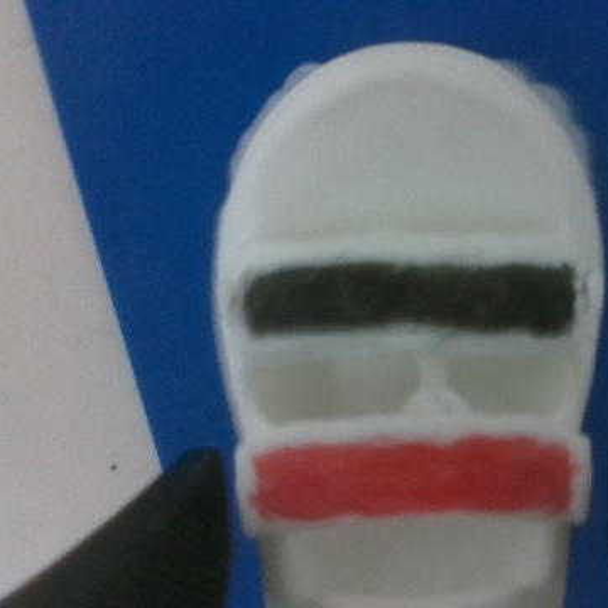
The gripper is lined up with the shoe at (404, 203) once it moves four millimetres left and forty-nine millimetres up.
